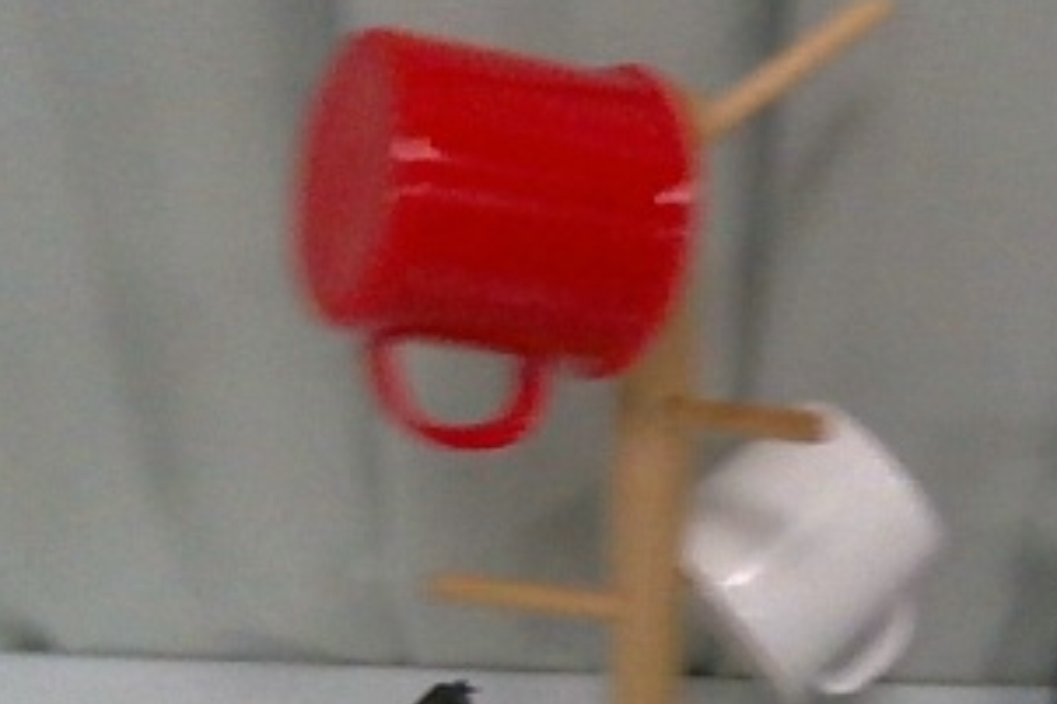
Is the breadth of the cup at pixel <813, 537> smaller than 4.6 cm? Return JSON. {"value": false}
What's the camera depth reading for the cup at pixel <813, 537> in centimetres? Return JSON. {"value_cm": 39.9}
